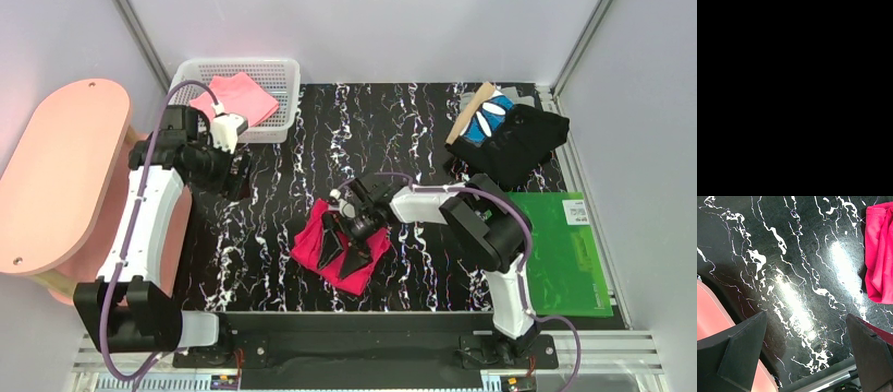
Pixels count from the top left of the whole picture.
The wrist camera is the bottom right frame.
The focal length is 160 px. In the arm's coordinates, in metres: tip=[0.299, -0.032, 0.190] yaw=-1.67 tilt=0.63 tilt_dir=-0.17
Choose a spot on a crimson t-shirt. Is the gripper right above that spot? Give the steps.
Crimson t-shirt: pixel (890, 257)
Where the gripper would land: (802, 285)
Error right in the picture ≈ 0.150 m
Error up in the picture ≈ 0.056 m
Picture right, in the arm's axes = (cos(yaw), sin(yaw)) = (cos(-1.67), sin(-1.67)) = (-0.099, -0.995)
Picture up, in the arm's axes = (-sin(yaw), cos(yaw)) = (0.995, -0.099)
Move = error right × picture right + error up × picture up = 0.150 × (-0.099, -0.995) + 0.056 × (0.995, -0.099) = (0.041, -0.155) m
Goal = tip + move = (0.299, -0.032) + (0.041, -0.155) = (0.340, -0.187) m
Length of the move = √(0.041² + (-0.155)²) = 0.160 m
Lined up (within 0.02 m)? 0.160 ≥ 0.02, so no
